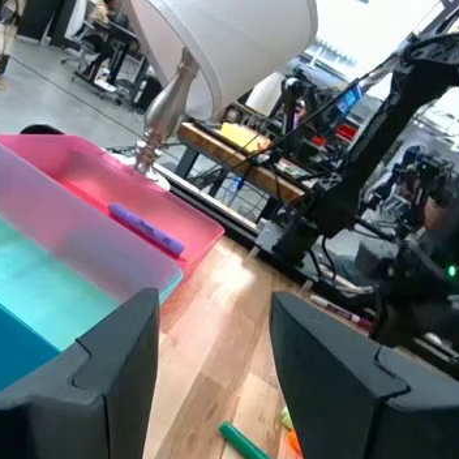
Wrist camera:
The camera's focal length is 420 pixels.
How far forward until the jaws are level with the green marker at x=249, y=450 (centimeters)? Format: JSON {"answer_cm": 15.0}
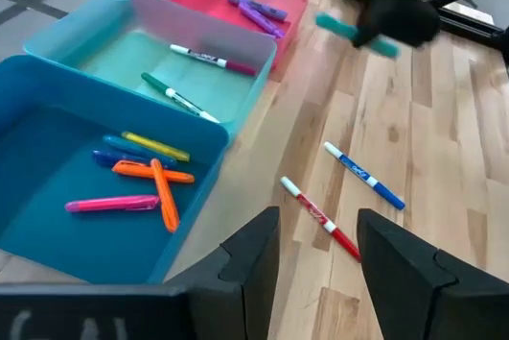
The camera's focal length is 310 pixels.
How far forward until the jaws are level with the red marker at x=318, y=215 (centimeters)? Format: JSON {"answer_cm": 24.0}
